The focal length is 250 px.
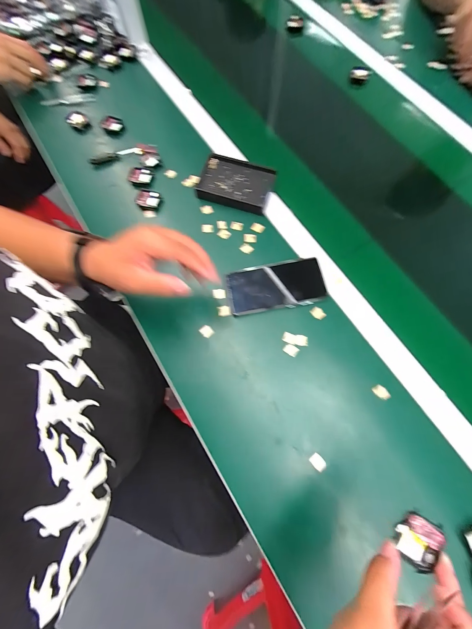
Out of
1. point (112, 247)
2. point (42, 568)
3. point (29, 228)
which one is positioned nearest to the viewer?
point (42, 568)

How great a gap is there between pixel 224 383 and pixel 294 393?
0.354ft

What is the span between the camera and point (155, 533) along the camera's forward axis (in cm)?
46.2

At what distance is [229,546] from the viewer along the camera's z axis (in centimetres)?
46.2

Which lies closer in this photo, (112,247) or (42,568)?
(42,568)

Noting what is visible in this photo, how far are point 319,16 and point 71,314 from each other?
0.990 metres

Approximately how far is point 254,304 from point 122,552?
3.442 ft

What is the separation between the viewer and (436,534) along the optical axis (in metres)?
0.236

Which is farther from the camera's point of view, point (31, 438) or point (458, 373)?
point (458, 373)

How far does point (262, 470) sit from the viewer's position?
1.167ft

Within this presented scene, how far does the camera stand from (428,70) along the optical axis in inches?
23.76

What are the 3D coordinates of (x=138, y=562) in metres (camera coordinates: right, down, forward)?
(-0.338, 0.857, 0.858)

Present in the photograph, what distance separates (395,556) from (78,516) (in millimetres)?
297

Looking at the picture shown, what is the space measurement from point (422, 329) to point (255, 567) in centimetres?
100.7

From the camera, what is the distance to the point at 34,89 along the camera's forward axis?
0.560 metres

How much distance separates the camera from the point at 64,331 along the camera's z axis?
0.271 m

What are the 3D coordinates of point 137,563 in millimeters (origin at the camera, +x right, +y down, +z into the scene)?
(-340, 859, 854)

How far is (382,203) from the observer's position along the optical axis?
1.077m

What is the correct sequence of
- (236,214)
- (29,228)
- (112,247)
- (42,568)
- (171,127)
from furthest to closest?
(171,127)
(236,214)
(29,228)
(112,247)
(42,568)

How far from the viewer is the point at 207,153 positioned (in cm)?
52.8

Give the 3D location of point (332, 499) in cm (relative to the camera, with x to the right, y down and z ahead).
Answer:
(13.3, 25.6, 34.4)

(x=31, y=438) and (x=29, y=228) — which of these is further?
(x=29, y=228)

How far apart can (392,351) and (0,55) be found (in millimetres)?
934
